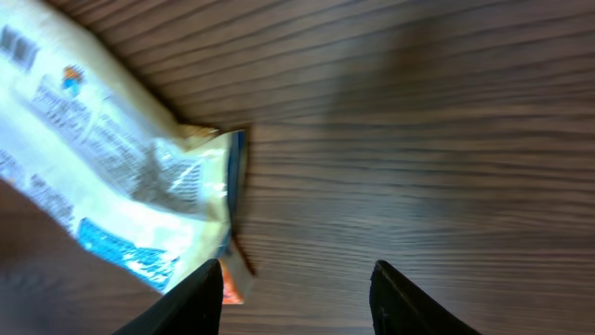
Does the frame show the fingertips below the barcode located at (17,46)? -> yes
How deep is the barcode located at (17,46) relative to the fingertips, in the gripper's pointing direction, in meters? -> 0.117m
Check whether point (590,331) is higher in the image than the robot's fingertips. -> no
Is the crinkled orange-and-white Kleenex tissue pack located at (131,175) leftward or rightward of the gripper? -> left
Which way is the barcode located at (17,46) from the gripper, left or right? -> left
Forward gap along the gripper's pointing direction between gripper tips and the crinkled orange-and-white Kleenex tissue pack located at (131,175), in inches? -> 3.7in
